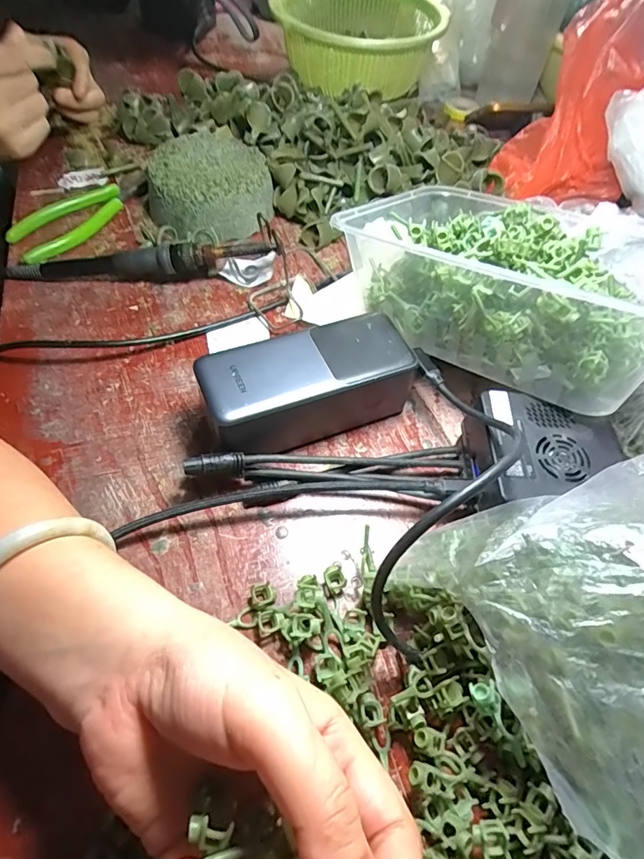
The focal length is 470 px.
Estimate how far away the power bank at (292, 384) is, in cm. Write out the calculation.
Edges: (207, 413), (416, 358)
Real size ≈ 13.7 cm
Size in the image = √((416 − 207)² + (413 − 358)²) = 216 px
Distance = focal length × real size / size in the image = 470 × 13.7 / 216 = 29.8 cm
